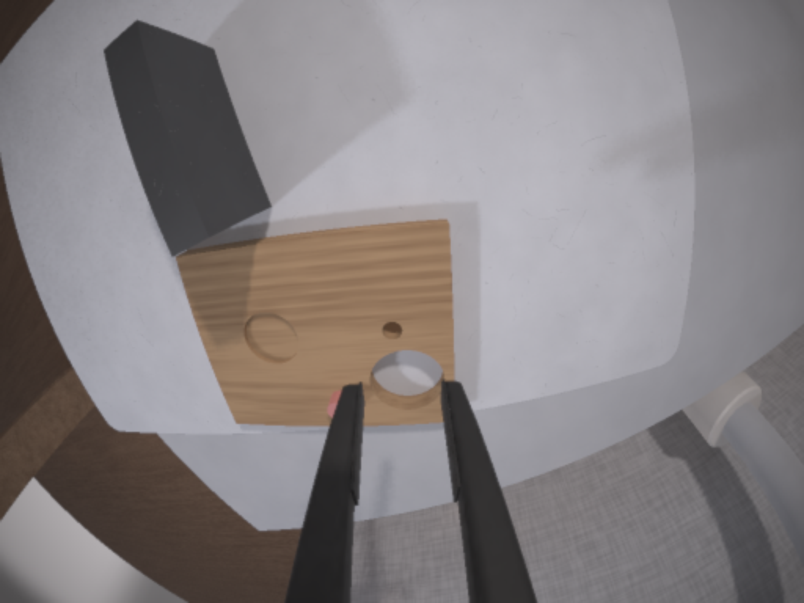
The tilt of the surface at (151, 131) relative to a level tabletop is 0 deg.
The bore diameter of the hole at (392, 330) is 13 mm.
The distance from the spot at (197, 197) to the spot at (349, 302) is 107 mm.
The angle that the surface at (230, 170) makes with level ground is 90 deg.
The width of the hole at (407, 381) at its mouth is 50 mm.
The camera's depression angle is 66 deg.
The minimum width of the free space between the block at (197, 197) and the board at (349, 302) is 13 mm.
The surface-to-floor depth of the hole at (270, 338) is 4 mm.
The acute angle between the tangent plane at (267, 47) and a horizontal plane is 0 deg.
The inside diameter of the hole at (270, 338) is 39 mm.
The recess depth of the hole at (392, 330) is 8 mm.
